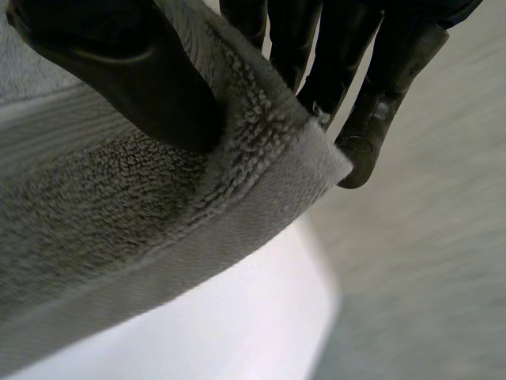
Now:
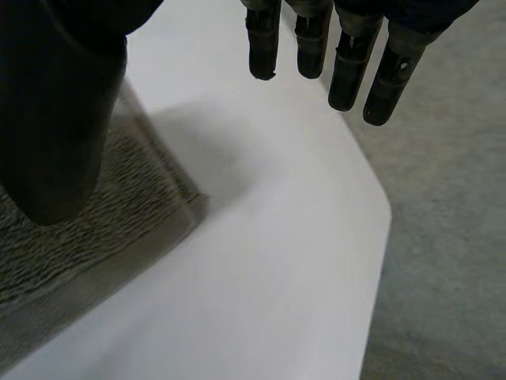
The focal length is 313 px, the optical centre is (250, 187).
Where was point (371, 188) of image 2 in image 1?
[313, 288]
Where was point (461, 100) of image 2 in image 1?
[389, 223]
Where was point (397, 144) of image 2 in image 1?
[339, 249]
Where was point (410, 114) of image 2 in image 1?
[350, 227]
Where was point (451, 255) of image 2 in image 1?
[385, 354]
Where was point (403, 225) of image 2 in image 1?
[344, 320]
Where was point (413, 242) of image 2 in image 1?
[352, 337]
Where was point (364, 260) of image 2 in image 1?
[291, 362]
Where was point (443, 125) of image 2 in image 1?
[376, 240]
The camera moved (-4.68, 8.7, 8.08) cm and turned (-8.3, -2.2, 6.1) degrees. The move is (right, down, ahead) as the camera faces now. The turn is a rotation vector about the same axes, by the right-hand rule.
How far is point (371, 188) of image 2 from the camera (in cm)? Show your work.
In image 1: (313, 288)
Lens distortion: small
Corrected for the turn = (313, 288) rotated by (8.3, 2.2, -6.1) degrees = (331, 233)
Disparity in y = 233 - 188 = 45 px
Pixels from centre = 233 - 187 = 46 px
Depth = (focal length * move down - pixels from centre * move ahead) / disparity = (313 * 8.7 - 46 * 8.08) / 45 = (2723.1 - 371.68) / 45 = 2351.42 / 45 = 52.3 cm
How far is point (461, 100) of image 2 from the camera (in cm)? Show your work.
In image 1: (389, 223)
Lens distortion: small
Corrected for the turn = (389, 223) rotated by (8.3, 2.2, -6.1) degrees = (404, 162)
Disparity in y = 162 - 100 = 62 px
Pixels from centre = 162 - 187 = -25 px
Depth = (focal length * move down - pixels from centre * move ahead) / disparity = (313 * 8.7 - (-25) * 8.08) / 62 = (2723.1 - (-202)) / 62 = 2925.1 / 62 = 47.2 cm
